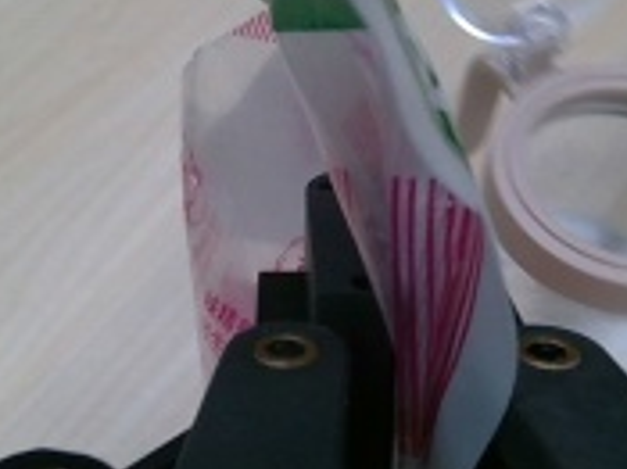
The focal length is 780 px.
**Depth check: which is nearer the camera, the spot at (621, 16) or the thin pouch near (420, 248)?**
thin pouch near (420, 248)

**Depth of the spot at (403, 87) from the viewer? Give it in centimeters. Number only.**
7.3

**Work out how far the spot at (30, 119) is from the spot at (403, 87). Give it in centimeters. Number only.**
32.4

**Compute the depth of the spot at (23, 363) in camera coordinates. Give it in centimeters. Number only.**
29.6

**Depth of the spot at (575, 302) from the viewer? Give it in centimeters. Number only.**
21.6

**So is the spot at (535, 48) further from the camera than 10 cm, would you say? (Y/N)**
Y

